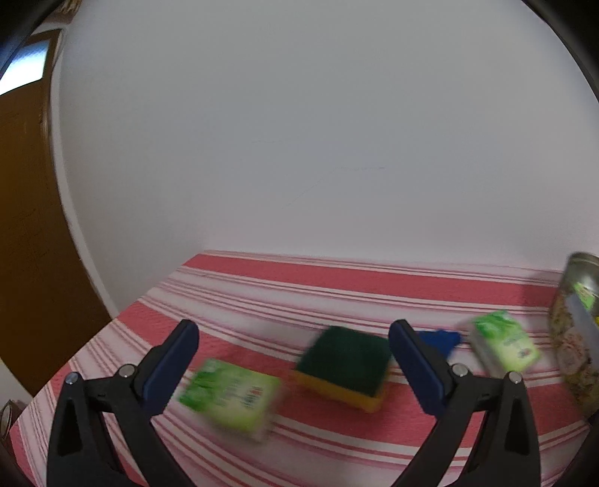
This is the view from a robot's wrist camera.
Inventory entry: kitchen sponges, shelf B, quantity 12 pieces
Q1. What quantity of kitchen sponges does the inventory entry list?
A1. 12 pieces

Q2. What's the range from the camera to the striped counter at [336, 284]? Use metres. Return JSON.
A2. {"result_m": 0.39}

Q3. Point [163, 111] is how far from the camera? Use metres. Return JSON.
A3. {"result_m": 0.43}

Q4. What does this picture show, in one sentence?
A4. It shows a robot-style gripper in front of a few small items on a striped tablecloth, with a plain wall behind.

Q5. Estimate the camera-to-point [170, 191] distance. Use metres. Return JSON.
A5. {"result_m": 0.53}

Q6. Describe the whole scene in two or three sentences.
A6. A black two-fingered gripper reaches over a table covered with a red and white striped cloth, against a plain pale wall. On the cloth are a green and yellow sponge, two small green and white packages, something blue, and a metallic container at the right edge. A brown door with a small window stands at the left.

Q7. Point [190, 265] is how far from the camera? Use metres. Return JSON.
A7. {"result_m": 0.54}

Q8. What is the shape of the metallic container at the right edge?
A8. Cylindrical

